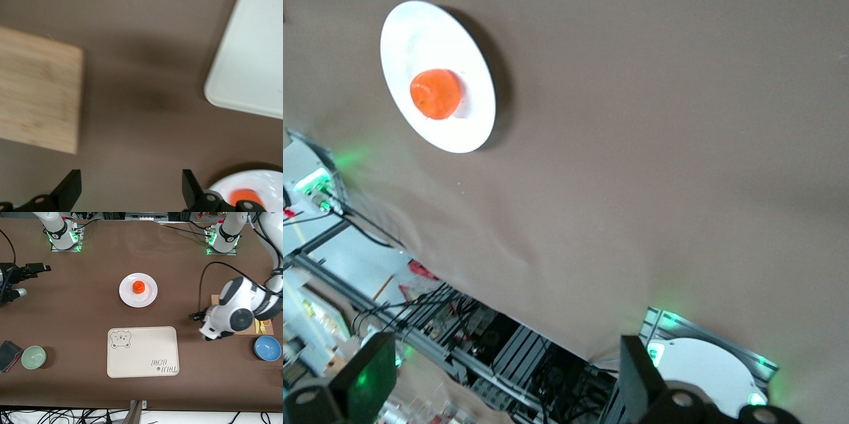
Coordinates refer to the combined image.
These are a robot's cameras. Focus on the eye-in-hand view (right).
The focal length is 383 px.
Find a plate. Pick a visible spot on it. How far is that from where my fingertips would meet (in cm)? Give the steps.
Where the fingertips would meet: pixel (510, 343), depth ≈ 16.4 cm
Plate: pixel (468, 100), depth ≈ 58.4 cm
Ahead = object depth - fingertip depth = 58.4 - 16.4 = 42.0 cm
Right of the fingertips ≈ -9.2 cm
Down from the fingertips ≈ -22.0 cm
Straight-line distance = √(ahead² + right² + down²) = √(42.0² + (-9.2)² + (-22.0)²) = 48.3 cm
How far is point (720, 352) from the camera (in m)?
0.565
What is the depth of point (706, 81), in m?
0.393
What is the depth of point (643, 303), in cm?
62.2
